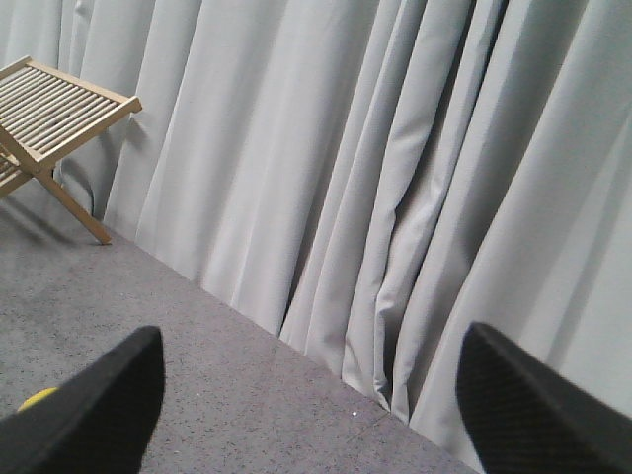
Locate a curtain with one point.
(395, 178)
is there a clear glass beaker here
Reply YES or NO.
NO
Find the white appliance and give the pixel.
I don't see the white appliance anywhere in the frame.
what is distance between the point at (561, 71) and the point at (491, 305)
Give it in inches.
Just about 10.5 inches.
